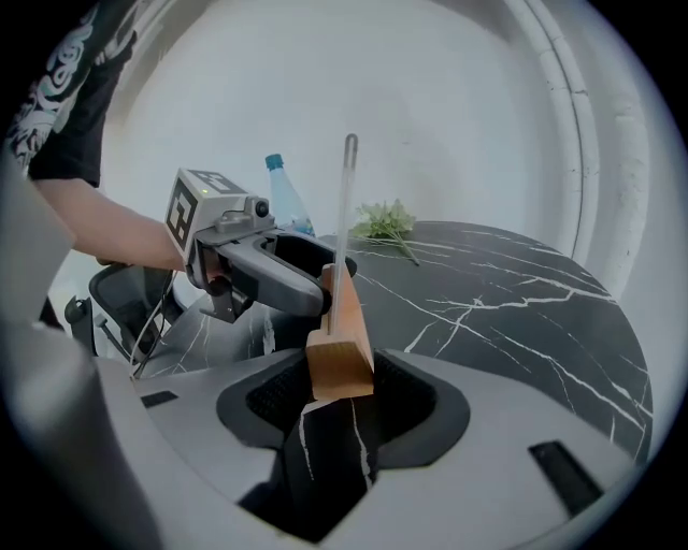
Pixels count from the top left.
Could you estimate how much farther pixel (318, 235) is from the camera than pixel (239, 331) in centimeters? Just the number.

49.3

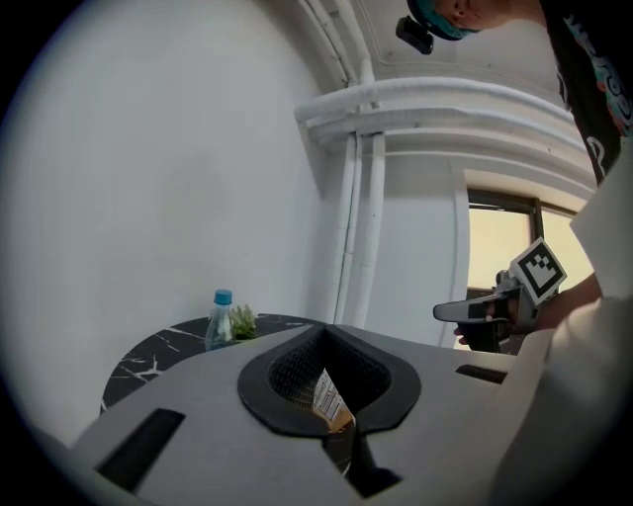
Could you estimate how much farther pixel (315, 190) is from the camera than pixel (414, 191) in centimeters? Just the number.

23.2

